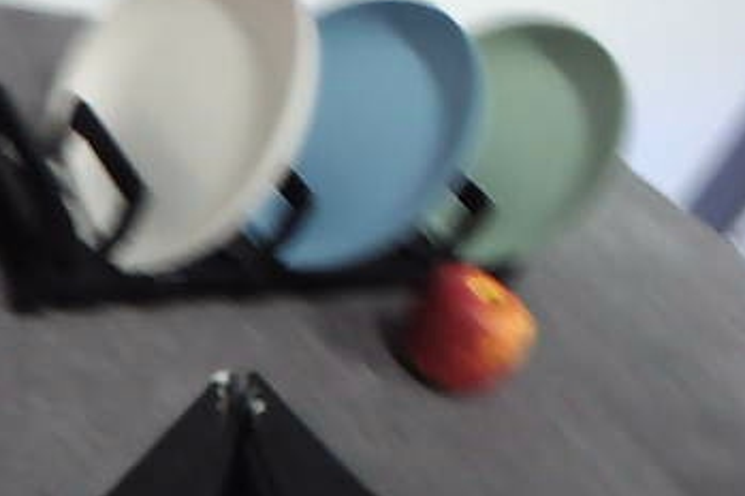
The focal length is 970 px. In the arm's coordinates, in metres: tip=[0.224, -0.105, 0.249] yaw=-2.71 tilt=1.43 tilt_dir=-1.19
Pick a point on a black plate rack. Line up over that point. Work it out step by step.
Black plate rack: at (5, 176)
Going straight down, the gripper lands: below the image
Offset right in the image ≈ -0.068 m
Offset up in the image ≈ 0.390 m
Image right, in the arm's axes = (cos(yaw), sin(yaw)) = (cos(-2.71), sin(-2.71)) = (-0.908, -0.418)
Image up, in the arm's axes = (-sin(yaw), cos(yaw)) = (0.418, -0.908)
Move = offset right × image right + offset up × image up = -0.068 × (-0.908, -0.418) + 0.390 × (0.418, -0.908) = (0.225, -0.326) m
New position = tip + move = (0.224, -0.105) + (0.225, -0.326) = (0.449, -0.431) m
Distance to move = √(0.225² + (-0.326)²) = 0.396 m
Already lined up (within 0.02 m)? 0.396 ≥ 0.02, so no
